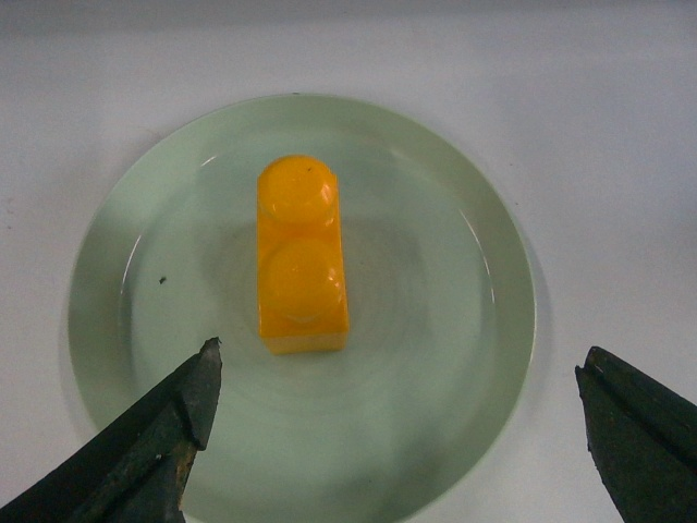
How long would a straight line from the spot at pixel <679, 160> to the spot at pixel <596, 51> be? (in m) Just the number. 0.085
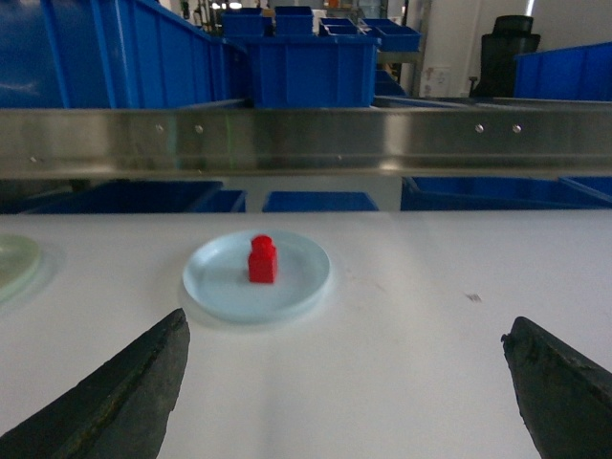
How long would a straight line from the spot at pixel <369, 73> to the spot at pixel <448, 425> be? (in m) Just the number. 0.827
